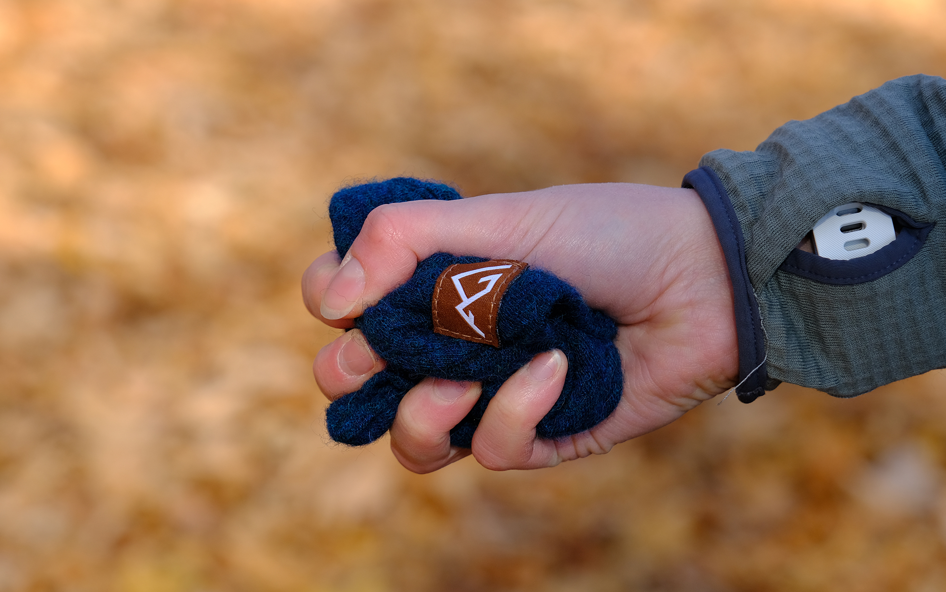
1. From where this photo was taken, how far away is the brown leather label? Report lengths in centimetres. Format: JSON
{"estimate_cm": 24.7}
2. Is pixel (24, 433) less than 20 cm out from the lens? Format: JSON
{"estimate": false}
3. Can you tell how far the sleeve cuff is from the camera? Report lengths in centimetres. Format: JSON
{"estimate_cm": 26.9}
